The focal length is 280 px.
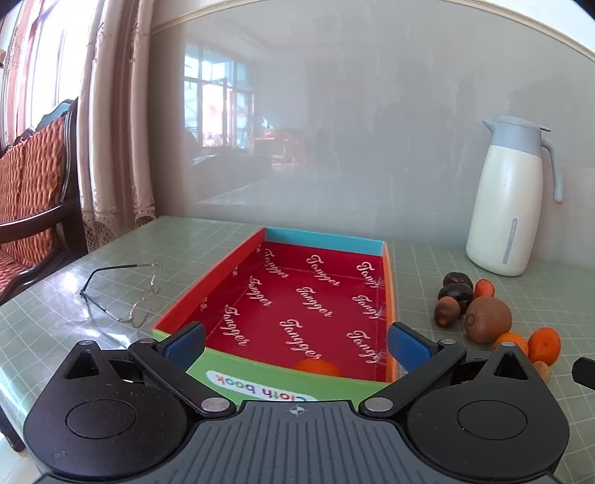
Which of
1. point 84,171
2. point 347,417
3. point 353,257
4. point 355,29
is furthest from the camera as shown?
point 84,171

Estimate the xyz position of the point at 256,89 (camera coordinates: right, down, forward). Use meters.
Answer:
(-0.087, -0.351, 0.504)

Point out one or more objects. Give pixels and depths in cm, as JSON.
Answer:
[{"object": "box", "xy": [260, 380], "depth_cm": 15.4}]

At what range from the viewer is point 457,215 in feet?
1.578

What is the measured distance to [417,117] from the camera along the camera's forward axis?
0.438 m

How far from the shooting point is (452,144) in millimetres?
436

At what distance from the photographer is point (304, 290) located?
33.1 cm

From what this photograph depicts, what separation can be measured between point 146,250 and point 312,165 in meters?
0.353

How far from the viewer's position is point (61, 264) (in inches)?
22.83

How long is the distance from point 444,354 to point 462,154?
0.496 m

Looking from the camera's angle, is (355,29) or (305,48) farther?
(305,48)

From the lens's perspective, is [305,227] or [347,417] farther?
[305,227]

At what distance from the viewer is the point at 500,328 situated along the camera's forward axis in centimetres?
21.5

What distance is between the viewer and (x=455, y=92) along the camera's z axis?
392 millimetres

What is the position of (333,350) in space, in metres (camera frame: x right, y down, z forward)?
(0.032, 0.084, 0.238)

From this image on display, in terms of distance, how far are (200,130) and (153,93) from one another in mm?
200

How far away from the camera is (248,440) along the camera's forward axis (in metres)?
0.048

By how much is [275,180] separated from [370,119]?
0.234 meters
